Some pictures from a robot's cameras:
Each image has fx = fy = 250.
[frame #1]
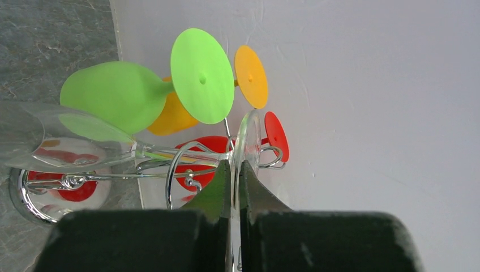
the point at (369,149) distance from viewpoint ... 15.0 in.
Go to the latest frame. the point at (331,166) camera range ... 16.0 in.
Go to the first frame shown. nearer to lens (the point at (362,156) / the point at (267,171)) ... The point at (362,156).
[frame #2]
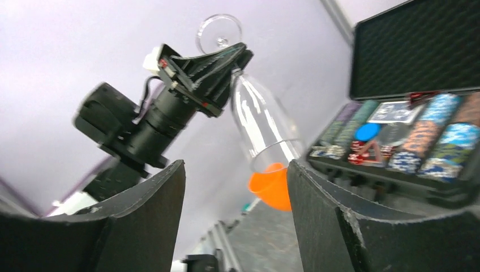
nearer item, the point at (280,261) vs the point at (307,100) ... The point at (280,261).
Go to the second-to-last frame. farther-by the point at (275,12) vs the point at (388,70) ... 2.8 in.
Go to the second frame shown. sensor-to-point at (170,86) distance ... 11.8 in.
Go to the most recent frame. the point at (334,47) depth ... 31.5 in.
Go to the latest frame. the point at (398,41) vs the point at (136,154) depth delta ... 8.8 in.
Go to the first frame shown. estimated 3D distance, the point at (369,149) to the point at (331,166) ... 2.5 in.
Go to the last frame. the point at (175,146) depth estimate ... 27.9 in.
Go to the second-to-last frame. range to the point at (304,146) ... 16.8 in.
